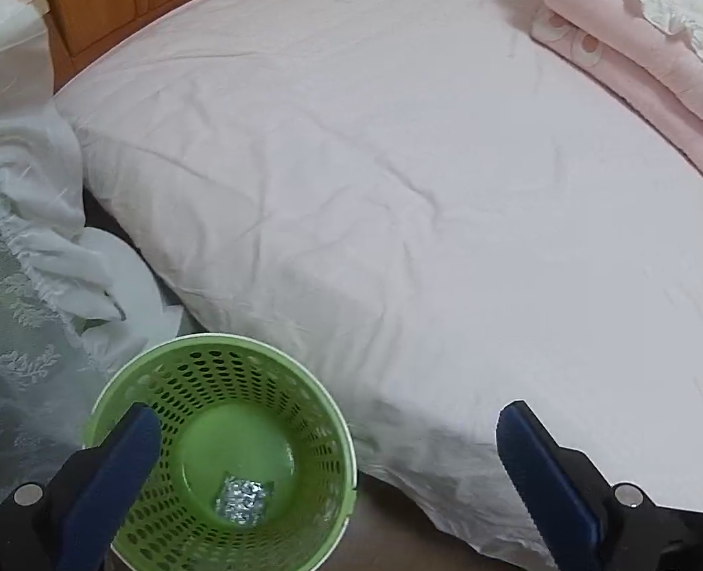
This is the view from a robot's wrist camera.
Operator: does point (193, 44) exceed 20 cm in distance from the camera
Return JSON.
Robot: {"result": true}
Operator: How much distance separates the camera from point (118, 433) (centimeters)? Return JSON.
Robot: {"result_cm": 8.8}
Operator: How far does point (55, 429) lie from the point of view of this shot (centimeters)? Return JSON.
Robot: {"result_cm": 39.8}
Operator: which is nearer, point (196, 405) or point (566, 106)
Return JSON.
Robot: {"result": "point (196, 405)"}
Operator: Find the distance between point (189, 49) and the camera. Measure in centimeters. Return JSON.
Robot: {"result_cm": 59.9}
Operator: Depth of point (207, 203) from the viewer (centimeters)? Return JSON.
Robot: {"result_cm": 48.9}
